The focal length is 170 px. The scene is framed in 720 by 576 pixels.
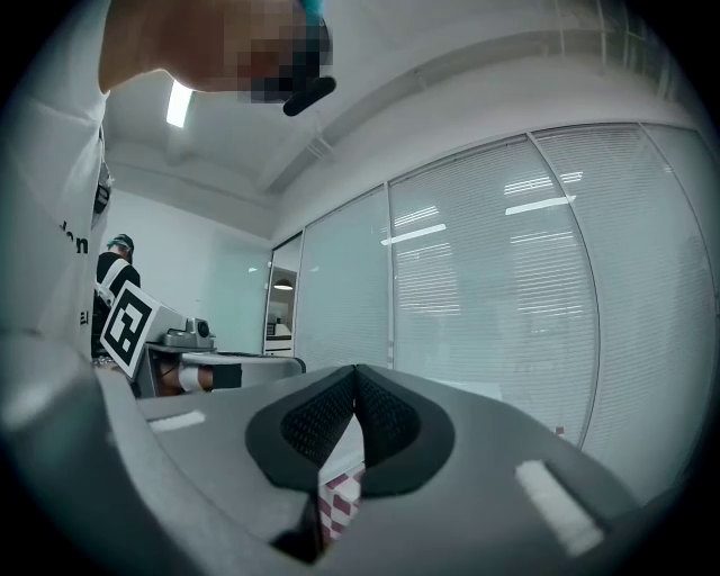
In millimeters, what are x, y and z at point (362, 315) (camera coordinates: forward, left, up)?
(1248, -22, -241)

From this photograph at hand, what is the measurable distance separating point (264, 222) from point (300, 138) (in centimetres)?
146.5

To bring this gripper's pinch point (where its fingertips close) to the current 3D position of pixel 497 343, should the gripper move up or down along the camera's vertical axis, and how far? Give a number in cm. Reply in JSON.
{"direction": "down", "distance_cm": 25.3}

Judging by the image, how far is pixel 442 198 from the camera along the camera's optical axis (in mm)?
1022

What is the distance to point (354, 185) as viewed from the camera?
1592mm

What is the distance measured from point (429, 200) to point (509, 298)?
2.665 feet

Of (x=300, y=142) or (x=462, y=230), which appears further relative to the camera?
(x=300, y=142)

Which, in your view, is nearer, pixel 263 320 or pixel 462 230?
pixel 462 230

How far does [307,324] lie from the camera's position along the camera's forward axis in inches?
65.24

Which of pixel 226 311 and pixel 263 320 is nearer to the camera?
pixel 226 311

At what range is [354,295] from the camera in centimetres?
133.2

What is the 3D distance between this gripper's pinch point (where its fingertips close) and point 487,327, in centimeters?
93.8

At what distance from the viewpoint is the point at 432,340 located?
90.6 cm

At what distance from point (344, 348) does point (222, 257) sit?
2.207 m

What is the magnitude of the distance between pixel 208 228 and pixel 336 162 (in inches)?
80.42

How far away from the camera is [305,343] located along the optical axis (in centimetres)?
162.6

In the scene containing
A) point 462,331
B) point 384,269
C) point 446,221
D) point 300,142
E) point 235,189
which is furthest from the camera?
point 235,189

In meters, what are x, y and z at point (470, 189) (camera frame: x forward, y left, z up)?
(0.907, -0.723, 0.611)

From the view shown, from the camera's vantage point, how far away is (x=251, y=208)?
244.6cm

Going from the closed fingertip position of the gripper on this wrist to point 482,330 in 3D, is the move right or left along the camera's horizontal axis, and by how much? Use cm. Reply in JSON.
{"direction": "right", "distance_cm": 64.4}

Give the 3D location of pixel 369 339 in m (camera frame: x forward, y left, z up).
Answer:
(1.174, -0.070, -0.400)

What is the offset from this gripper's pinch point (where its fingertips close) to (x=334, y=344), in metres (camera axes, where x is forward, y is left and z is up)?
(1.269, 0.205, -0.468)

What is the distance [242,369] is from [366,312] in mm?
1147

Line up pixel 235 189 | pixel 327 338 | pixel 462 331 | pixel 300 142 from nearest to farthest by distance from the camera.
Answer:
1. pixel 462 331
2. pixel 327 338
3. pixel 300 142
4. pixel 235 189

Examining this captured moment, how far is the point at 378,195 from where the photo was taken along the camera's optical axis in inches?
54.31

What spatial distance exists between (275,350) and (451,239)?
276.2 centimetres

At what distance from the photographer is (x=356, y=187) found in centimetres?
157.2
